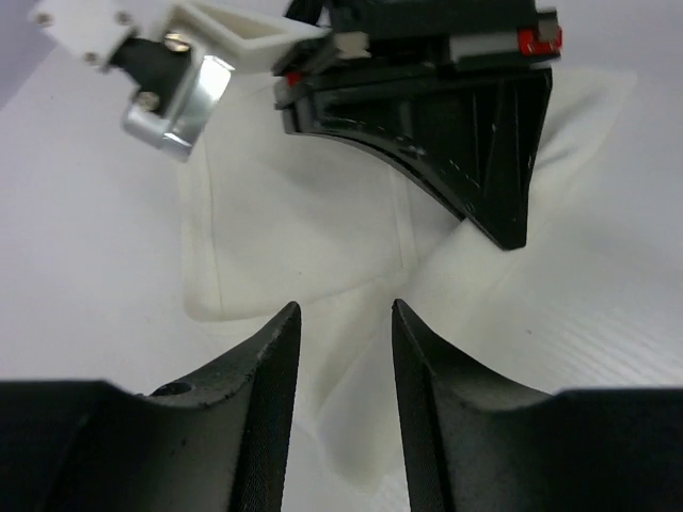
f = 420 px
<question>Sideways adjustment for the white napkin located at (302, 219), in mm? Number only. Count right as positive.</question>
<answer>-26</answer>
